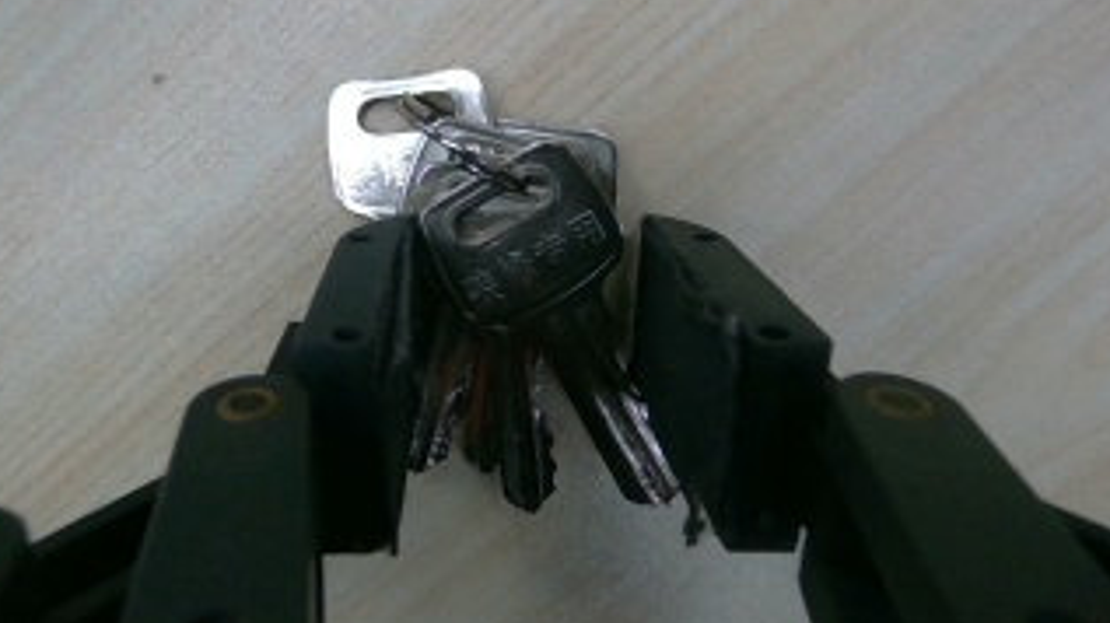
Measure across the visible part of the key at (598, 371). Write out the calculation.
True size ≈ 4.6 cm
Endpoints: (495, 184), (669, 499)
Apparent size = √((669 - 495)² + (499 - 184)²) = 360 px
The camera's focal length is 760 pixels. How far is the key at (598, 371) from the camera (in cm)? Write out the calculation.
Depth = focal length × true size / apparent size = 760 × 4.6 / 360 = 9.7 cm
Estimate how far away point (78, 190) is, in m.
0.113
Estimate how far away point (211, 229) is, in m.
0.113
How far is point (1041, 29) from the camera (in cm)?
10.9
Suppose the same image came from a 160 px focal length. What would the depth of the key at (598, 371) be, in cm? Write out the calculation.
Depth = focal length × true size / apparent size = 160 × 4.6 / 360 = 2.0 cm
